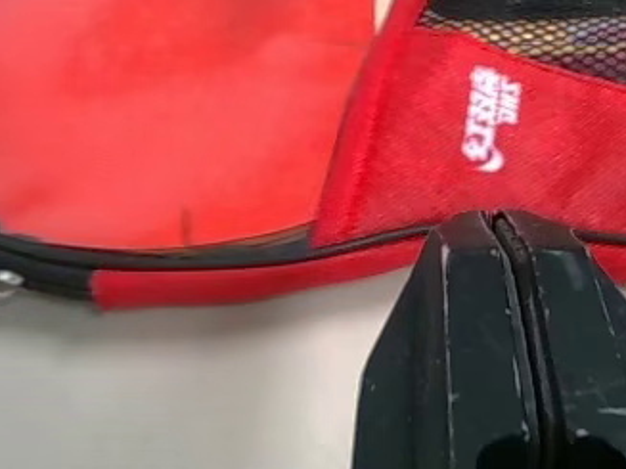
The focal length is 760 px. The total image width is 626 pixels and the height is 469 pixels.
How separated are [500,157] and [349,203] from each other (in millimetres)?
46

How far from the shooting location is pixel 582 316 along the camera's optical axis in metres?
0.068

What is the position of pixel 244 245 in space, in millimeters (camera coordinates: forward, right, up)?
(204, -17, -3)

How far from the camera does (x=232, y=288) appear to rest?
0.203 m

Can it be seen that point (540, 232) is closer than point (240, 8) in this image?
Yes

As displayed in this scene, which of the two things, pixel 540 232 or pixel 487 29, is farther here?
pixel 487 29

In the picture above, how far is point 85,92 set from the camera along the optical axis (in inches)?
9.12

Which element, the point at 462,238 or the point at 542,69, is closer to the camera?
the point at 462,238

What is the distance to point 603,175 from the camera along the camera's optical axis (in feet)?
0.687

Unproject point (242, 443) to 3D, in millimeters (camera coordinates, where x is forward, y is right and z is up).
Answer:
(190, -16, -50)

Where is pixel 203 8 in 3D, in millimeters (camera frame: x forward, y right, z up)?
(249, -35, 74)

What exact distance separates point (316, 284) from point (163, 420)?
0.164ft

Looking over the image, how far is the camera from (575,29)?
0.237 metres

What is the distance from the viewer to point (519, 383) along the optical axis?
0.063 m

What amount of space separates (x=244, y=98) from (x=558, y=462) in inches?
7.25

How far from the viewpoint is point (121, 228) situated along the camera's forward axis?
209mm

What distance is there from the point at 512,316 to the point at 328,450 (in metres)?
0.127

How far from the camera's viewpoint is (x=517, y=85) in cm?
22.4

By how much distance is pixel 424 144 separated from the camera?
21.5 centimetres

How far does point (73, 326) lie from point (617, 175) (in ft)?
0.506

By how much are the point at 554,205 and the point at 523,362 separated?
5.93 inches
